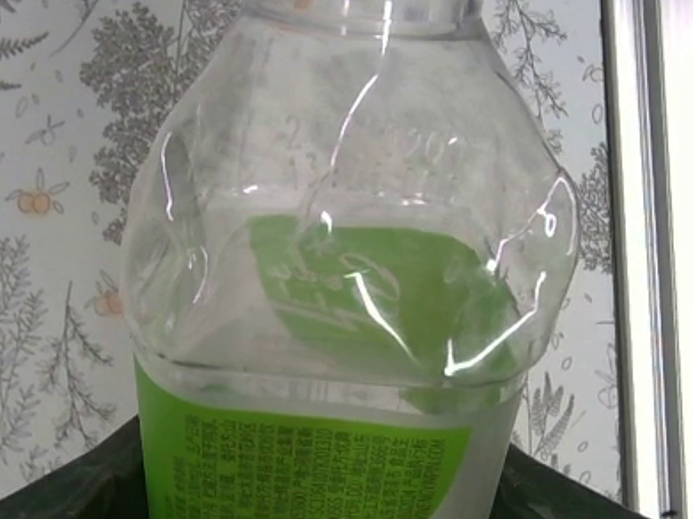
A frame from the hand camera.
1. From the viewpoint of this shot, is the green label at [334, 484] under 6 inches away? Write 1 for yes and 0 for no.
1
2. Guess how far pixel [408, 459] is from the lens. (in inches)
3.1
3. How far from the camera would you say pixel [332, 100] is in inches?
3.1
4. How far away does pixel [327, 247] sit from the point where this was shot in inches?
3.0
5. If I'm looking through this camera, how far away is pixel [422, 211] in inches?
3.1
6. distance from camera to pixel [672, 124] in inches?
11.8
